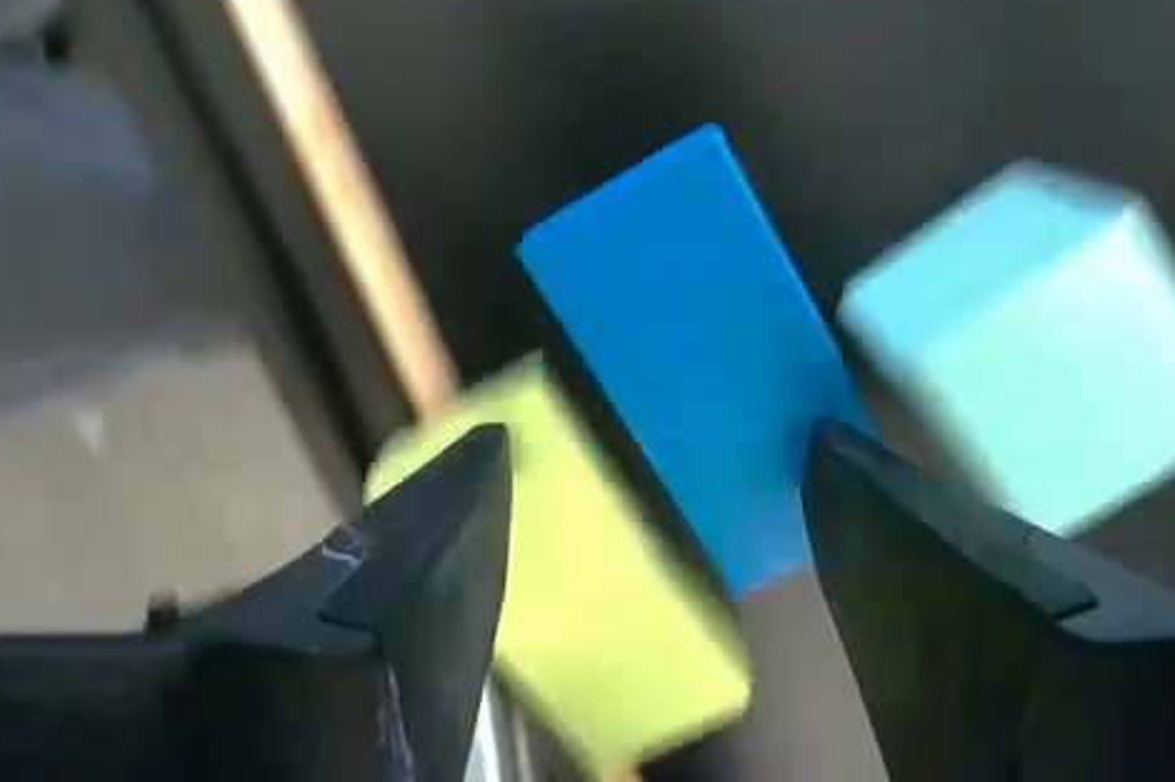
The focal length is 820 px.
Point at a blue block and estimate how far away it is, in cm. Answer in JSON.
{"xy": [661, 271], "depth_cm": 10.0}
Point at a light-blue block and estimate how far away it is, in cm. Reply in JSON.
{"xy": [1028, 316], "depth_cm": 8.9}
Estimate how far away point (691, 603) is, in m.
0.118
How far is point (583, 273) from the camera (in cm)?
10.0
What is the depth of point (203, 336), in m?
0.128
